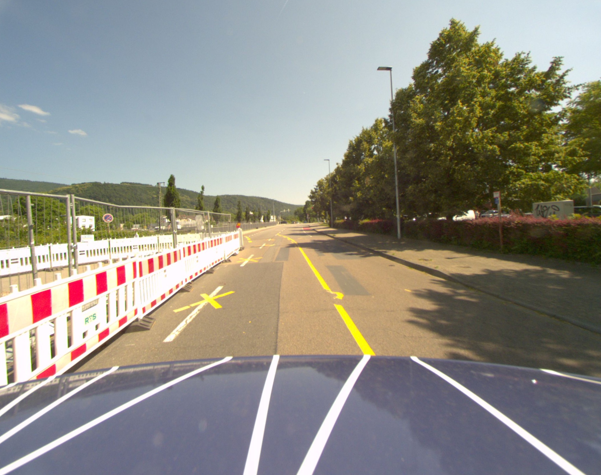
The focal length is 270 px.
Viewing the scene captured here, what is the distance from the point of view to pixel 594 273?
6.91 m

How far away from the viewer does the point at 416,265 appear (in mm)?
8947

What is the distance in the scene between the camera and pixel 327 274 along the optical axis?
27.2 ft

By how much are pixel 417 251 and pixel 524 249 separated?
3797 mm

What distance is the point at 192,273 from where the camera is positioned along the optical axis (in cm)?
677

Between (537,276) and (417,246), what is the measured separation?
6612 mm

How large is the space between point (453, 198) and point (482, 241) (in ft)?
12.3

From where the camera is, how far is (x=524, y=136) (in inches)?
433

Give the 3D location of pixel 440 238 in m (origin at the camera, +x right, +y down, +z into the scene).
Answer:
(6.23, -0.01, 12.79)

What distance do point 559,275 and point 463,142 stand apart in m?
6.35

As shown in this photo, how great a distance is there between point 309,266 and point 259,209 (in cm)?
6393

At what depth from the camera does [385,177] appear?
18.5m

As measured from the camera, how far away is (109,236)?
54.5 feet

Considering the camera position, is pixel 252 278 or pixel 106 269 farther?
pixel 106 269

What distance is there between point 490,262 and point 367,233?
45.3 ft

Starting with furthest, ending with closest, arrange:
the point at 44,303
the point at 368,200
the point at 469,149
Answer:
1. the point at 368,200
2. the point at 469,149
3. the point at 44,303

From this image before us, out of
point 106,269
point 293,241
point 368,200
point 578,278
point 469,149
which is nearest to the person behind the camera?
point 578,278

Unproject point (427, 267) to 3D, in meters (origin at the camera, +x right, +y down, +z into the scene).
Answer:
(3.80, 0.88, 8.65)

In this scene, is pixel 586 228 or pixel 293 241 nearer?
pixel 586 228

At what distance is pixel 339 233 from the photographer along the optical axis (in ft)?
86.8

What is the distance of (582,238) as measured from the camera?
7147 mm

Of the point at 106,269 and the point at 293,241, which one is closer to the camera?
the point at 106,269

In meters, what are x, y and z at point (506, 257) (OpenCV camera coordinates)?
(6.44, 0.61, 9.23)
